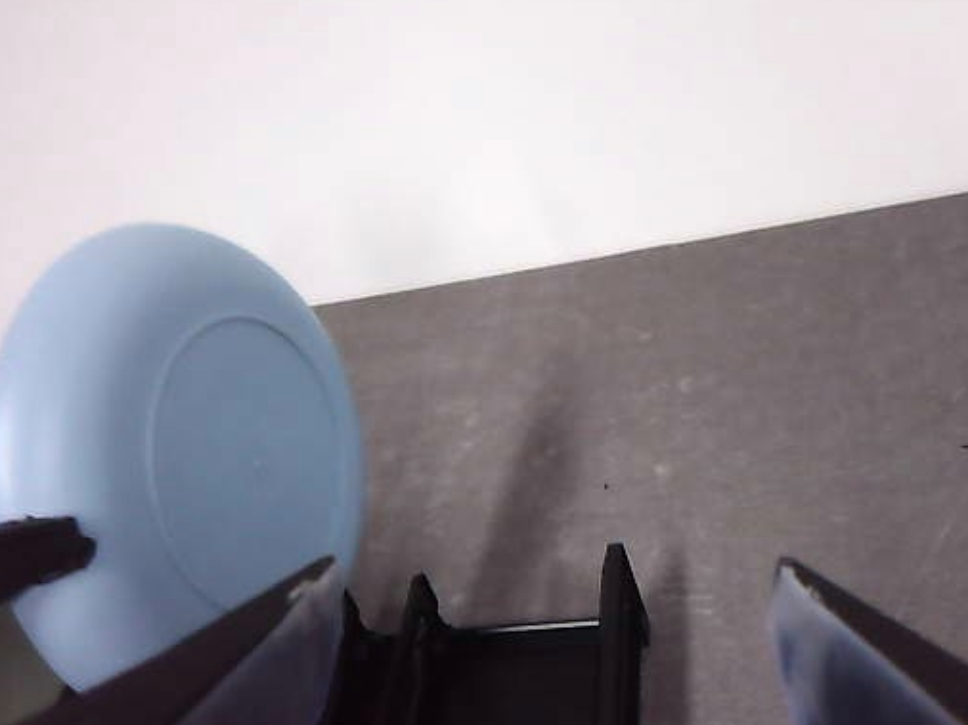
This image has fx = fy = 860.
Operator: Quick sanity check: is the rack at (506, 691) closer than 30 inches to the end effector tips? True or false?
Robot: true
Operator: 9 inches forward along the gripper axis — would that still leave it short of the blue plate at (173, 437)? True or false?
Robot: false
Operator: Would the gripper have to move left or right to meet the blue plate at (173, 437)? Tell me briefly.
Robot: Looks like left.
